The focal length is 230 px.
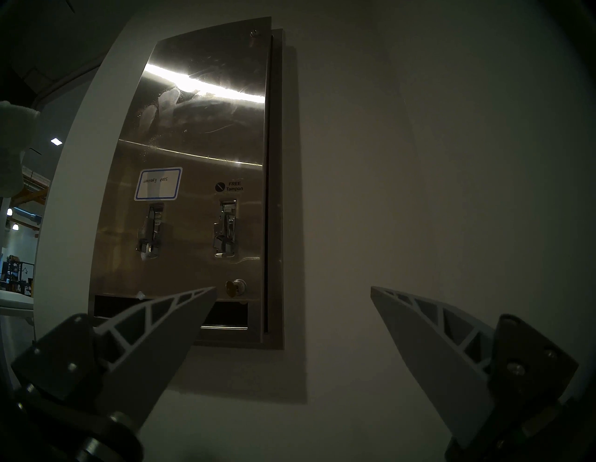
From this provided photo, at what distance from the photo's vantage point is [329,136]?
0.417 meters

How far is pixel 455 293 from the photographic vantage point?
32.4 cm

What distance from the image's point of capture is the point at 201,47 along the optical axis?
442 mm

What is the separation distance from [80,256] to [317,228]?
48.4 centimetres

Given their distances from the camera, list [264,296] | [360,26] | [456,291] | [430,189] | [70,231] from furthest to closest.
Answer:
[360,26]
[70,231]
[430,189]
[456,291]
[264,296]

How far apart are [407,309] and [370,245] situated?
0.287 meters

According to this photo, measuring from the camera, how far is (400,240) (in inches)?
14.03

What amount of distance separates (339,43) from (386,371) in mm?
680

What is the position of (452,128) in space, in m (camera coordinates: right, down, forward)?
(0.311, -0.197, 0.399)

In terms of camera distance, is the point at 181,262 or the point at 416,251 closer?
the point at 181,262

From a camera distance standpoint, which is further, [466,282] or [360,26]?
[360,26]

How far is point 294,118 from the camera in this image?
434 millimetres

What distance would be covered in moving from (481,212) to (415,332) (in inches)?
15.67

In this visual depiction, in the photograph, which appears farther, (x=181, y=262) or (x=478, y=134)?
(x=478, y=134)

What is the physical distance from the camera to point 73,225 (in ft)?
1.377

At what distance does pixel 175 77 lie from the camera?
16.69 inches

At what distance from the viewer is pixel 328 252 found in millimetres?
361

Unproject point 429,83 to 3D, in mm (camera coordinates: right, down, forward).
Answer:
(292, -315, 432)

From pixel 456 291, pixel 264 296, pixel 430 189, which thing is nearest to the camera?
pixel 264 296

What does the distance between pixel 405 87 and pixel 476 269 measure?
382 millimetres

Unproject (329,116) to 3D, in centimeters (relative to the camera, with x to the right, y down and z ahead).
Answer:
(6.9, -22.1, 42.9)

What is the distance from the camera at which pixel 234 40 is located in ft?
1.433

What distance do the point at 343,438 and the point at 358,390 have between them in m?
0.078
